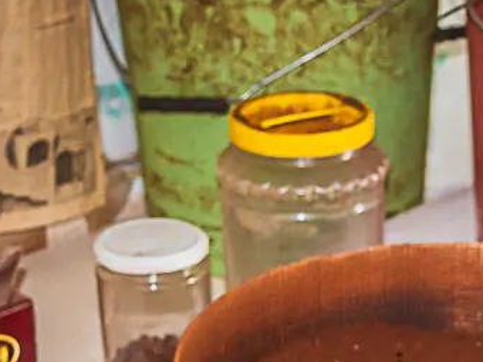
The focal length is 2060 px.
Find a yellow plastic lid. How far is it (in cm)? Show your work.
Pixel: (301, 125)
Endpoints: (230, 127), (372, 124)
Size in the image = √((372 − 230)² + (127 − 124)²) = 142 px
Real size ≈ 9.7 cm
Depth = focal length × real size / size in the image = 2060 × 9.7 / 142 = 140.7 cm
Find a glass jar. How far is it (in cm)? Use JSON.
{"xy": [148, 308], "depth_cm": 144.8}
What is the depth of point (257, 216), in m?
1.479
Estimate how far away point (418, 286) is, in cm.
133.1
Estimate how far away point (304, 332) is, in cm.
130.8
